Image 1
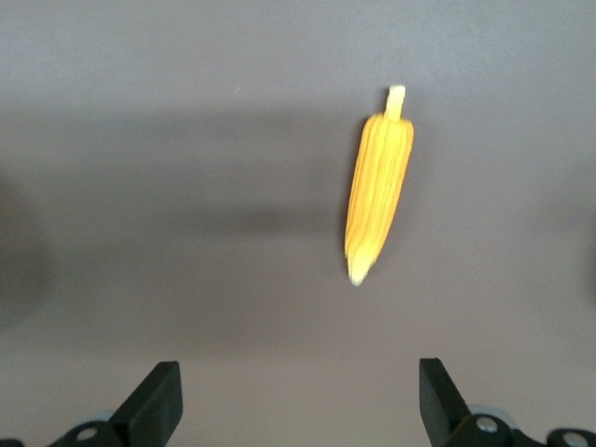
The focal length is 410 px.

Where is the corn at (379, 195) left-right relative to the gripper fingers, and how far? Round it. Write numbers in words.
right: six centimetres
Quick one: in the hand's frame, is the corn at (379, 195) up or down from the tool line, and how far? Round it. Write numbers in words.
up: five centimetres
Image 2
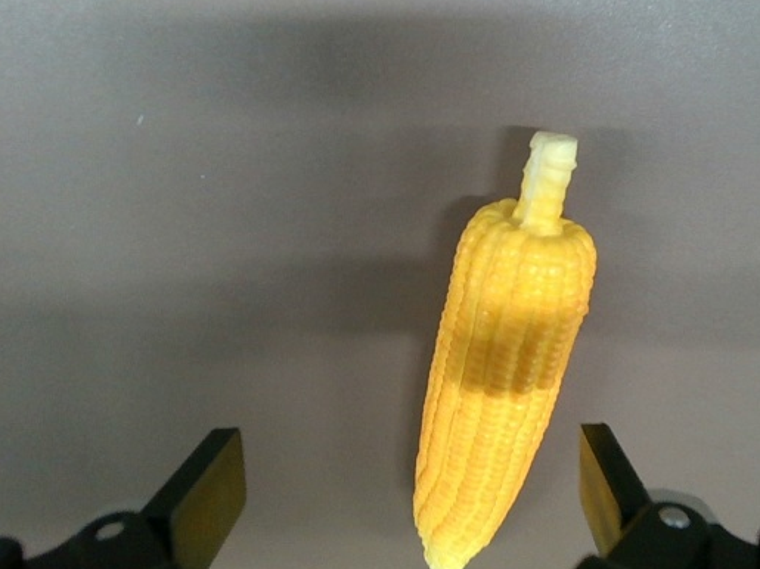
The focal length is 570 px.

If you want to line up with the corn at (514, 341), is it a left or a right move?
right
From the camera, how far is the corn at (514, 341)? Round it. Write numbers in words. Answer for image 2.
nineteen centimetres
